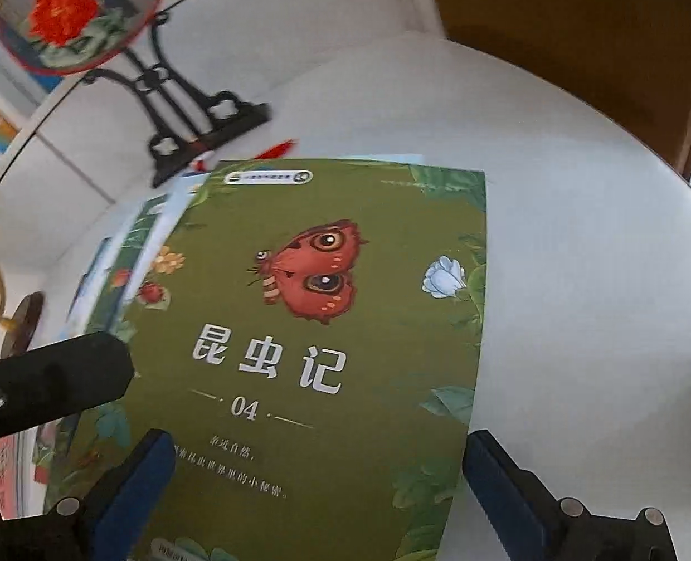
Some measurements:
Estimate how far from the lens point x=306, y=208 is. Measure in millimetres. 179 millimeters
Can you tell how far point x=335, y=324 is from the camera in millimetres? 139 millimeters
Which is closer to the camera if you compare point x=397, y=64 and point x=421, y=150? point x=421, y=150
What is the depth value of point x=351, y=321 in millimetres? 139 millimeters
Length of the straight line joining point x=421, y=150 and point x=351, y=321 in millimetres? 137 millimeters
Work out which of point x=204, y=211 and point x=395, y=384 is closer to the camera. point x=395, y=384
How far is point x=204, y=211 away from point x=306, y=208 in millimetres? 65 millimeters
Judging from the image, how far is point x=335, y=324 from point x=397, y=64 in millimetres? 312 millimeters
